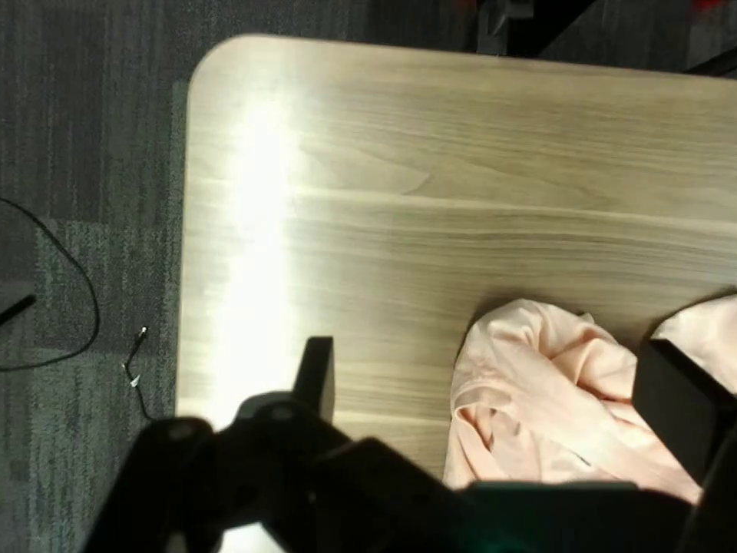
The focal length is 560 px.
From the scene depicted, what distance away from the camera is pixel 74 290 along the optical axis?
3.968ft

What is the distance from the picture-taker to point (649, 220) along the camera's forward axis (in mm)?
431

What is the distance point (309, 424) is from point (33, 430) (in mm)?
1369

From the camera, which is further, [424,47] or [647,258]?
[424,47]

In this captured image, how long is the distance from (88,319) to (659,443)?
3.768 feet

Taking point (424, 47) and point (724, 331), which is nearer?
point (724, 331)

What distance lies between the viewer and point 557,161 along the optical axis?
425 mm

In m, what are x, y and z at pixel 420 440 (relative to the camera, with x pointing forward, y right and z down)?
(0.446, 0.041, 0.131)

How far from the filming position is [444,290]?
435mm

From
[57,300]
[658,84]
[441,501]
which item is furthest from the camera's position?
[57,300]

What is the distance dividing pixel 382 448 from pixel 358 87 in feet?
1.193

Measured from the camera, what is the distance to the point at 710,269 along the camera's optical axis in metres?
0.435

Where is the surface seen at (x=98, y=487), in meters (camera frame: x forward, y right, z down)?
(1.254, -0.596, 0.467)

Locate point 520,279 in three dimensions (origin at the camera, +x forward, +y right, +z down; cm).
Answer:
(43.5, 11.8, 0.2)

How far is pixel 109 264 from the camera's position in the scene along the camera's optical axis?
120.3 cm

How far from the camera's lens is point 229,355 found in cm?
43.8

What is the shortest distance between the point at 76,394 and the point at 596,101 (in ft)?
3.967

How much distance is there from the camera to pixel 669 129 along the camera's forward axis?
0.423 meters

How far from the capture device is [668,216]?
1.413 ft

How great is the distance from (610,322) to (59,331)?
1158 mm

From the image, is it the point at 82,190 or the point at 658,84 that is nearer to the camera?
the point at 658,84

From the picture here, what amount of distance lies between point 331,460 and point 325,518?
11mm

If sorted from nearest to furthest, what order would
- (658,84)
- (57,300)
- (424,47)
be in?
(658,84) → (424,47) → (57,300)
